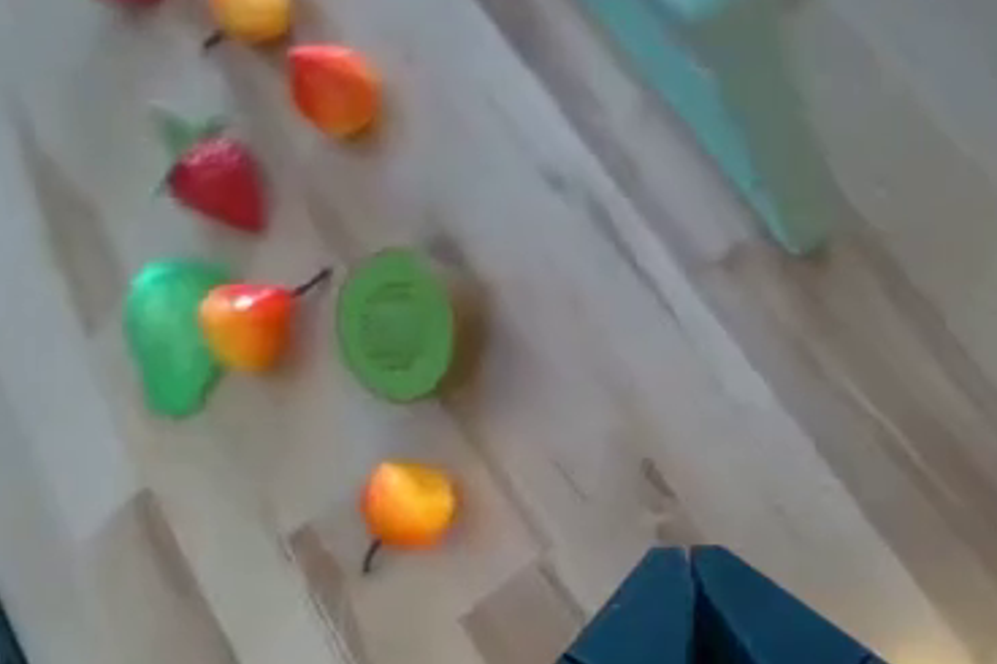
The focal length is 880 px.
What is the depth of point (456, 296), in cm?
30.9
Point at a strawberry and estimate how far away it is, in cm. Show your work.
Position in the image: (215, 169)
Edges: (168, 178), (259, 164)
Apparent size = sqrt((259 - 168)**2 + (178 - 164)**2) = 92 px
Real size ~ 3.2 cm
Depth = focal length * real size / apparent size = 880 * 3.2 / 92 = 30.6 cm
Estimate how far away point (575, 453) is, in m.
0.291
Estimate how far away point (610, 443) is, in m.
0.287
